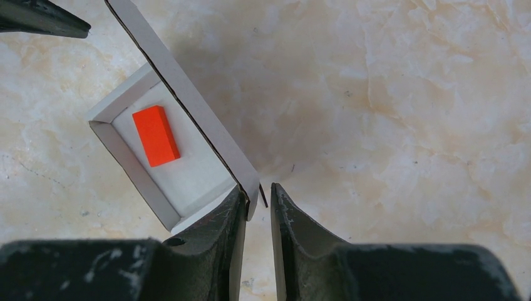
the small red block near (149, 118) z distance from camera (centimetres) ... 24
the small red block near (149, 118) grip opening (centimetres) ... 3
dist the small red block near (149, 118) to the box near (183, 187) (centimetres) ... 7
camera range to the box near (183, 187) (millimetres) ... 253
